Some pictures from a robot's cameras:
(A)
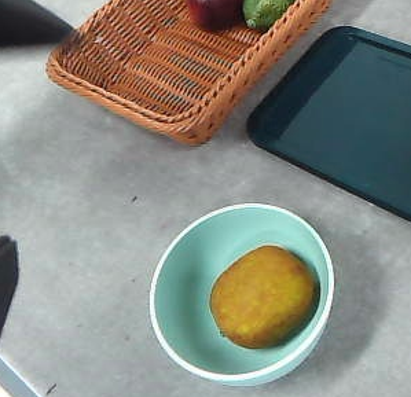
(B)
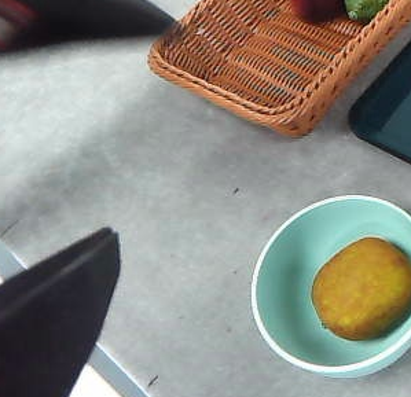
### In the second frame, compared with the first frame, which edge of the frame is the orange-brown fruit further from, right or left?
Left

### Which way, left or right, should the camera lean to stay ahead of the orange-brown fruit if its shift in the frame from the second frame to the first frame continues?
Left

